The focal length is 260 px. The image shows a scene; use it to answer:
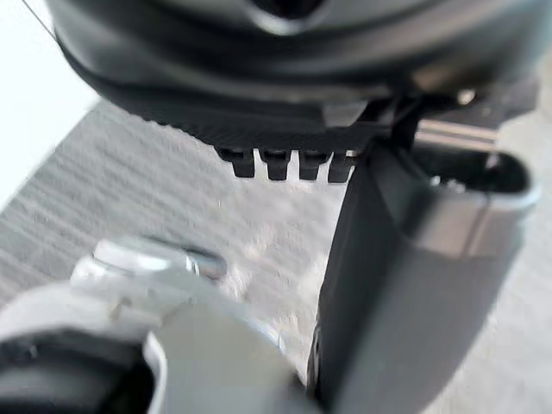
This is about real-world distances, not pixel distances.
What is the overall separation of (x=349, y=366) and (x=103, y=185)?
0.664 metres

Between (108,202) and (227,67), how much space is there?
0.646 meters

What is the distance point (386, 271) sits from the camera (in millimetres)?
52

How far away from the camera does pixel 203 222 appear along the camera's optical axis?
593 mm

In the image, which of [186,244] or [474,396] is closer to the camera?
[186,244]

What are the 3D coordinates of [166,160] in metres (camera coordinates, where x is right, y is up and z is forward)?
(-0.281, 0.137, 0.597)

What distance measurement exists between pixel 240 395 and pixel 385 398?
0.164 feet

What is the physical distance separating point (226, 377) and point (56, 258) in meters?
0.634

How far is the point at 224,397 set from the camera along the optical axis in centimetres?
8.7

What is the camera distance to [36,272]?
52.2cm

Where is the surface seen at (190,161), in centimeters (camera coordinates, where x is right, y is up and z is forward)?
(-22.9, 13.7, 60.6)

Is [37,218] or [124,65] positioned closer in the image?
[124,65]

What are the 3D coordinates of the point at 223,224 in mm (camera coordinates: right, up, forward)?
(-148, -11, 600)

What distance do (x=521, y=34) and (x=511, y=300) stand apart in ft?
3.233

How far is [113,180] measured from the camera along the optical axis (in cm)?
57.2

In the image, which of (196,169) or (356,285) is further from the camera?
(196,169)

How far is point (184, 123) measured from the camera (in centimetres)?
5.6

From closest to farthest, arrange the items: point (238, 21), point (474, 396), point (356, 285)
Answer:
point (238, 21), point (356, 285), point (474, 396)

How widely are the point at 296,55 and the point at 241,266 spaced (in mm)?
579

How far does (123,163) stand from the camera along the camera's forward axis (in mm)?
580

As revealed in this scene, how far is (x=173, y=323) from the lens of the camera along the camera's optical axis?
0.375ft

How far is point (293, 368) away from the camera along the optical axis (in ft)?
0.368

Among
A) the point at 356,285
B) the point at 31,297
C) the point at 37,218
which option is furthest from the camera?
the point at 37,218
